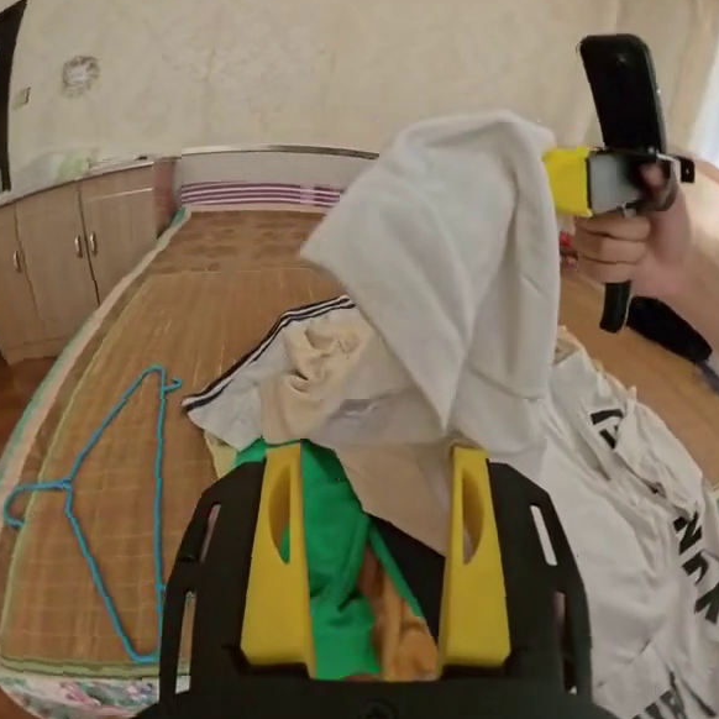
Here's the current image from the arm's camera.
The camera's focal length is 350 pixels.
(1) How far does the camera sit from the bamboo mat at (193, 303) (inches)?
Solution: Looks like 29.4 inches.
(2) checking depth order, the green garment at (331, 563) or the spot at (171, 371) nearer the camera?
Solution: The green garment at (331, 563) is closest.
(3) How far back from the lens is the spot at (245, 376) (inches)?
Solution: Roughly 17.3 inches.
(4) If you measured straight from the bamboo mat at (193, 303) to the green garment at (331, 563) with a ruler, what would you get (inches)?
Solution: Roughly 27.3 inches.
(5) Which object has the greater depth, the spot at (604, 604) or the spot at (666, 395)?
Solution: The spot at (666, 395) is more distant.
(6) Taking 20 inches as the threshold, is the spot at (157, 299) beyond it from the camera?
Solution: Yes.
(7) Find the difference in distance from the camera, the spot at (316, 203) versus the spot at (371, 538). Use inches.
Solution: by 57.8 inches
(8) Length of the straight line joining the spot at (371, 538) and the spot at (604, 604) (inches)?
Solution: They're about 9.2 inches apart.
